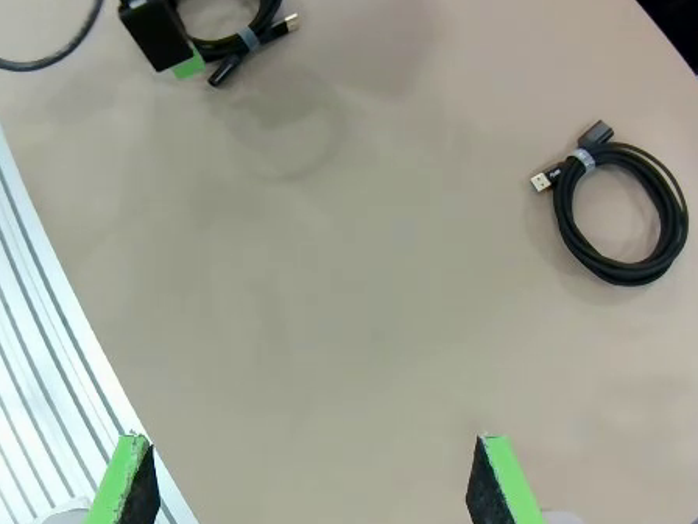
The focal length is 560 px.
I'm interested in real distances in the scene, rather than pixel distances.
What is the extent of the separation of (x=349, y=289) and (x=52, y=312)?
1.171 ft

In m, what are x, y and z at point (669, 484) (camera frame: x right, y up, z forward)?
(0.274, -0.178, 0.397)

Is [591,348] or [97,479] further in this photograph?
[97,479]

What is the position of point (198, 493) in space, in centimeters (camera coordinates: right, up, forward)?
(-11.2, -17.5, 39.4)

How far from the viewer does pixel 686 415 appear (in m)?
0.408

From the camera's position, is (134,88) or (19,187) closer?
(134,88)

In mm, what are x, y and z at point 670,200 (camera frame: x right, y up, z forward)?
(268, 55, 419)

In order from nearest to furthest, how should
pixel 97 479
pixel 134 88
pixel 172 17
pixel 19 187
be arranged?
1. pixel 172 17
2. pixel 134 88
3. pixel 97 479
4. pixel 19 187

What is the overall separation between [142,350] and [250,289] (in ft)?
0.319

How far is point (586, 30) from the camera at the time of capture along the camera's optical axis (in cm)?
47.6

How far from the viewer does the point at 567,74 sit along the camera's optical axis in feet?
1.528

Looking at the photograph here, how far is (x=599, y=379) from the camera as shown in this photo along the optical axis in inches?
16.29

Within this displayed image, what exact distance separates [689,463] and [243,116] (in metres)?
0.477

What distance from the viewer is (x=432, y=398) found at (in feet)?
1.345

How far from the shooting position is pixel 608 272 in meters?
0.410

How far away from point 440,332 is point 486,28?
0.274m

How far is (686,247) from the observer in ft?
1.431

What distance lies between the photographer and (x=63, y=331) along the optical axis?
1.837 feet

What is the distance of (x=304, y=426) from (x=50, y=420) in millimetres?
327

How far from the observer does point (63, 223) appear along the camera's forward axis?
1.427ft

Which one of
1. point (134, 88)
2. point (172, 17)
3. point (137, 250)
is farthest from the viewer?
point (134, 88)

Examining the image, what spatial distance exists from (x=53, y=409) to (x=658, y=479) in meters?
0.601
